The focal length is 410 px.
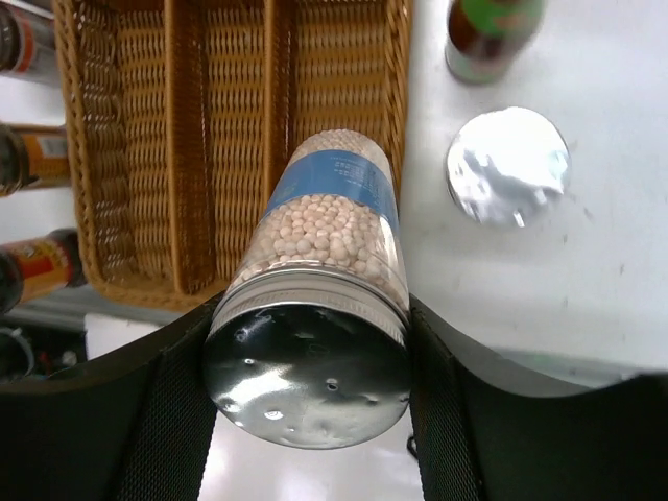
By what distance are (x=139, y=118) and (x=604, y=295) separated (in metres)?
0.455

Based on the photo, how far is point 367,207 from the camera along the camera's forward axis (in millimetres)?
141

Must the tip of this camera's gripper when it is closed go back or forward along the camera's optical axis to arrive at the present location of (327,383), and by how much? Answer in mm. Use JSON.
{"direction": "back", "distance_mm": 44}

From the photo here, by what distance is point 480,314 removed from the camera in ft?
1.210

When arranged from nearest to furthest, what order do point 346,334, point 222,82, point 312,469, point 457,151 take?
1. point 346,334
2. point 457,151
3. point 222,82
4. point 312,469

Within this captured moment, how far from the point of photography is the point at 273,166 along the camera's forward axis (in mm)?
329

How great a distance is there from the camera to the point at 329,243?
0.383 ft

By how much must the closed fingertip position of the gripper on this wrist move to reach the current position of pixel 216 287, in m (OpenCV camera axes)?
(-0.108, 0.013, 0.247)

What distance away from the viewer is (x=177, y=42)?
1.078 feet

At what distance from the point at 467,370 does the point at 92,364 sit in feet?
0.250

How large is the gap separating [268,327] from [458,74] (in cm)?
28.9

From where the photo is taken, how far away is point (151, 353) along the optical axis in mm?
89

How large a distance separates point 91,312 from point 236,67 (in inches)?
12.91

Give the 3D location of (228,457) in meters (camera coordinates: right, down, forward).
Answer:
(-0.124, 0.235, 0.474)

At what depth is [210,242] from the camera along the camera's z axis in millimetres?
404

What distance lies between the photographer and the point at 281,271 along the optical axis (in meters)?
0.107

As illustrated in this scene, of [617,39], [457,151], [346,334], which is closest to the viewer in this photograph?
[346,334]

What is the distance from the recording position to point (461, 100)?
1.089 feet

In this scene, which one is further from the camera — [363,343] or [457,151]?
[457,151]

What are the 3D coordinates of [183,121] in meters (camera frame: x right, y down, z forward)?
(-0.129, -0.116, 0.348)

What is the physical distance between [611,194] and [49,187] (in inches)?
19.00

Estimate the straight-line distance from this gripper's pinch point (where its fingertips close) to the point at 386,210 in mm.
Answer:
43

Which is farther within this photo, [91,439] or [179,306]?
[179,306]

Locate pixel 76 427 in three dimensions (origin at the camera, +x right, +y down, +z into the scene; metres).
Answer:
(-0.038, 0.025, 0.060)

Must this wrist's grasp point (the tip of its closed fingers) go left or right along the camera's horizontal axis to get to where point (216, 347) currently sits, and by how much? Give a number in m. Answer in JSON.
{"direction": "left", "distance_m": 0.023}

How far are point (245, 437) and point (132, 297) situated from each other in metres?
0.203

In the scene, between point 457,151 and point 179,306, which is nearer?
point 457,151
